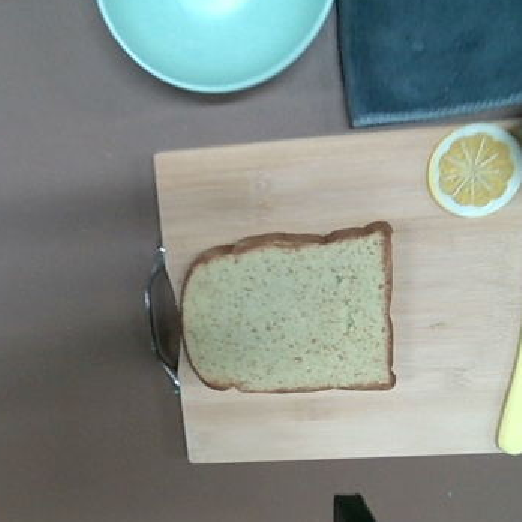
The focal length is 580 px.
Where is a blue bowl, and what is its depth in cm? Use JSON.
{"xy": [215, 9], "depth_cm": 35.2}
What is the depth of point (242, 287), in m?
0.387
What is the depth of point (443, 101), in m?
0.364
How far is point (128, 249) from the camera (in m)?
0.414
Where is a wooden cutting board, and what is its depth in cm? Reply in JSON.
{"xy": [461, 269], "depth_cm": 38.9}
